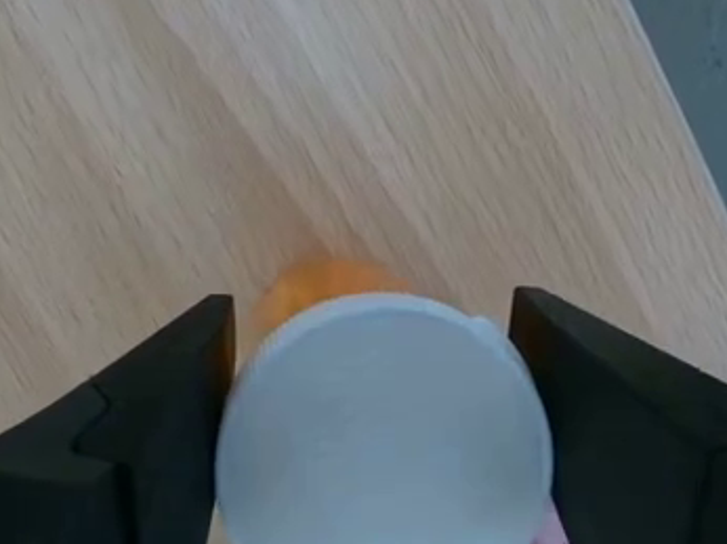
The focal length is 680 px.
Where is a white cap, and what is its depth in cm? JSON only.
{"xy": [385, 454], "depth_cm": 8.2}
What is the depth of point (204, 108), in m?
0.141
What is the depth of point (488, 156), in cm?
14.3
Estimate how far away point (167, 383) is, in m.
0.075
